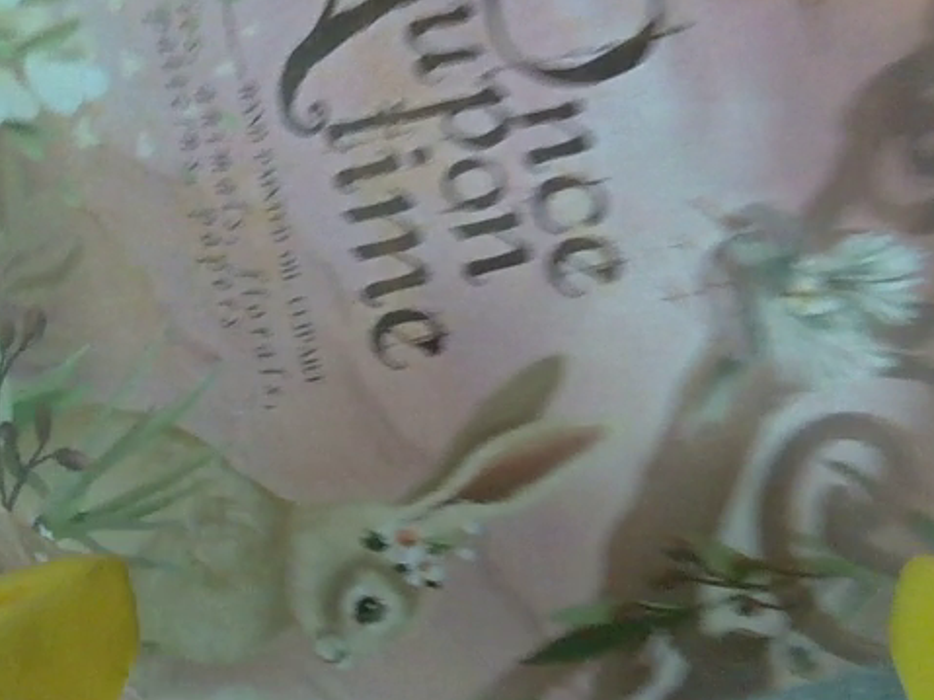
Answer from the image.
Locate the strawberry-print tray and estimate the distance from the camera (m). I don't see a strawberry-print tray.
